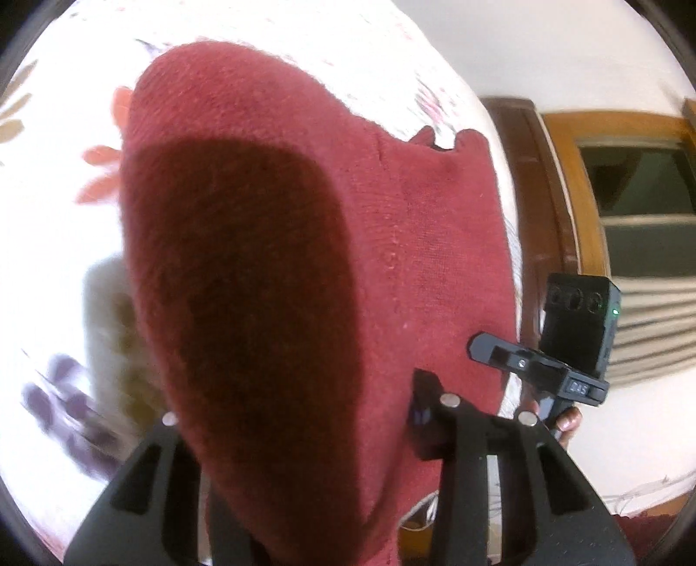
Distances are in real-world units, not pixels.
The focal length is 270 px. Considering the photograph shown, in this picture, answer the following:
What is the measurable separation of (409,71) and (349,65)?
32.2 cm

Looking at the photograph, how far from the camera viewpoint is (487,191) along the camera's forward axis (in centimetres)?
15.7

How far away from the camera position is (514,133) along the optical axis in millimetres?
975

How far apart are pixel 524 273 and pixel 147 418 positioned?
1146 millimetres

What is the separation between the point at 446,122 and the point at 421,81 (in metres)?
0.126

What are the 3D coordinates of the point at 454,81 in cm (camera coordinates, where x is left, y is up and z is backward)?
(-35.8, 69.7, -65.9)

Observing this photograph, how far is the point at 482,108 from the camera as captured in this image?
829mm

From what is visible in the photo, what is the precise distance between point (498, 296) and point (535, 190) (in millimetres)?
1142

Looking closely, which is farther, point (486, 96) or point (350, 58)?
point (486, 96)

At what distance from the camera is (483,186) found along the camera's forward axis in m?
0.156

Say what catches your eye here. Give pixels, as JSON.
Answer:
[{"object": "bedspread", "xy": [52, 227]}]

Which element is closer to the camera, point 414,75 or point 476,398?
point 476,398

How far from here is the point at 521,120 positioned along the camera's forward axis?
95.8cm

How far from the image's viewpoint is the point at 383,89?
12.55 inches

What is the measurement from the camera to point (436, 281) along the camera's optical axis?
124mm

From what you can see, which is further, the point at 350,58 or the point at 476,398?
the point at 350,58

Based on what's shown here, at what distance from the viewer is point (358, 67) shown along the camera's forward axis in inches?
11.06

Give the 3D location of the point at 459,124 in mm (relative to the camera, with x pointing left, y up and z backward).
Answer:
(-308, 456, -607)
